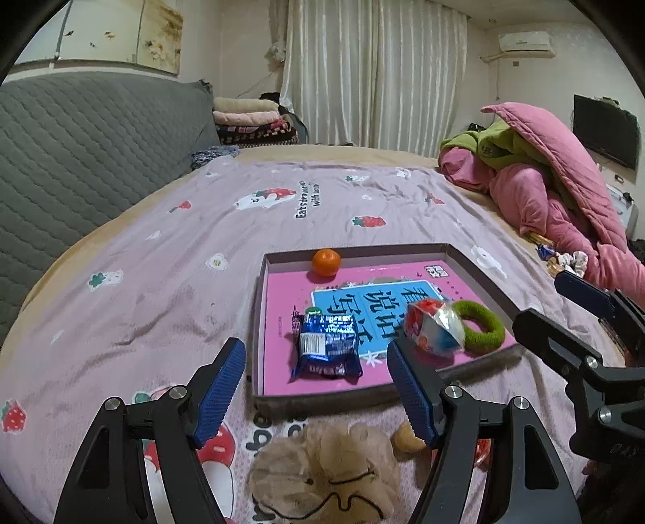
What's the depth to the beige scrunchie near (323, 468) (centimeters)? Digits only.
11.7

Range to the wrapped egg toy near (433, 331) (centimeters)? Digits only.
20.3

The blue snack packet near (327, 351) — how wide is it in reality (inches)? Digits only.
2.1

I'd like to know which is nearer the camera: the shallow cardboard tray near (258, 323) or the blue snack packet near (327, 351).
blue snack packet

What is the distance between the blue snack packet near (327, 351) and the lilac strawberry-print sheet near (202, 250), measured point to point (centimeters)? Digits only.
28.8

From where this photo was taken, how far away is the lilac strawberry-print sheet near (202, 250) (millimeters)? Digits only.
383

